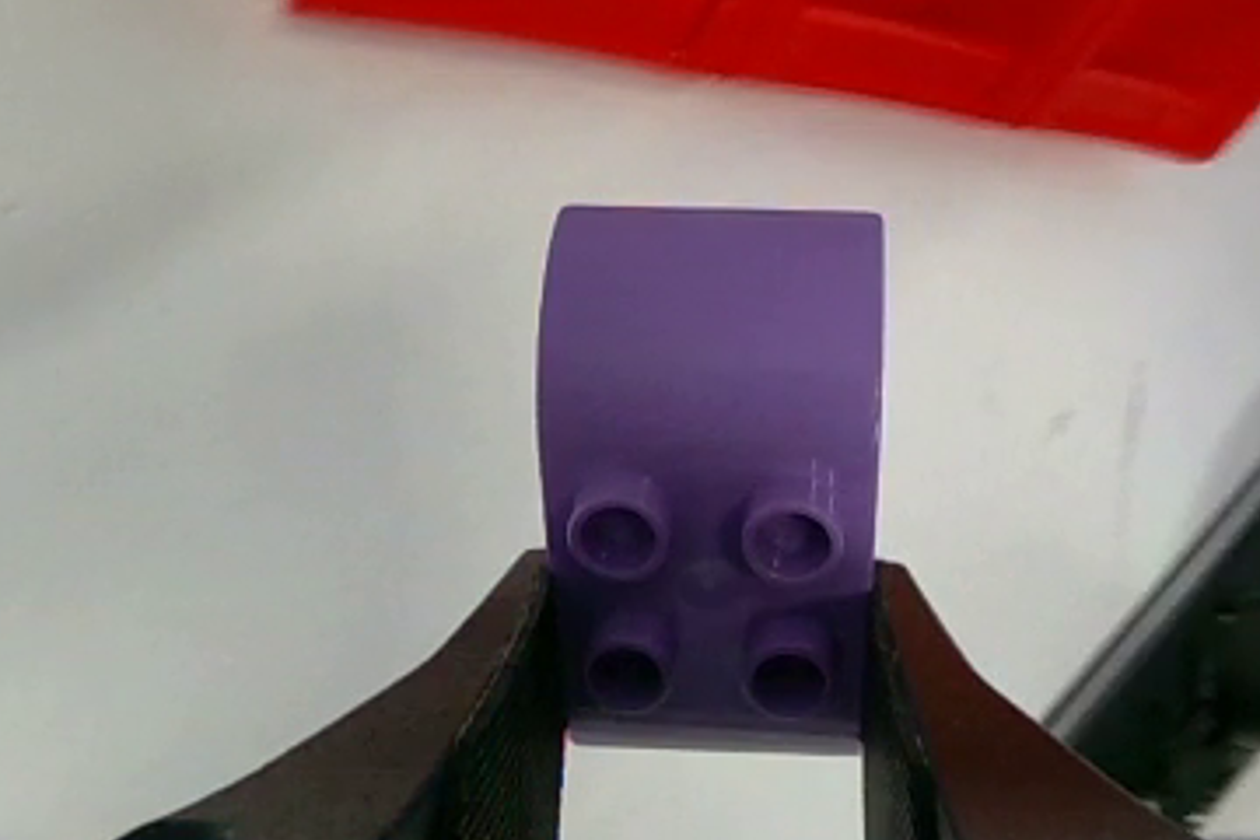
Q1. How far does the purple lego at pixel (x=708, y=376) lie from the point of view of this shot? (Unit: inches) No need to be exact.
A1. Roughly 5 in.

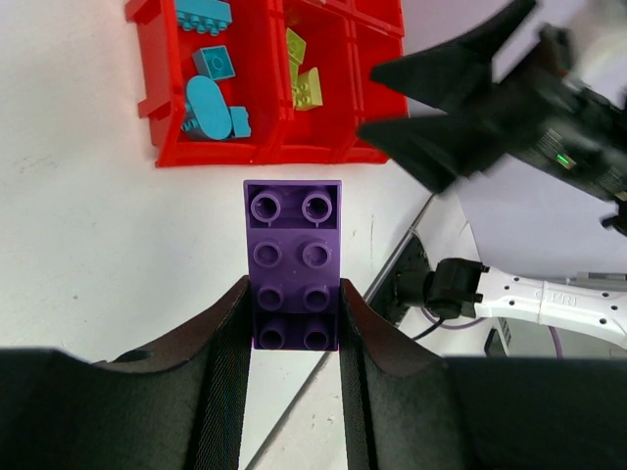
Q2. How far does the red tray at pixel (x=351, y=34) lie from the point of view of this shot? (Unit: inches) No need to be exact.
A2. Roughly 18 in.

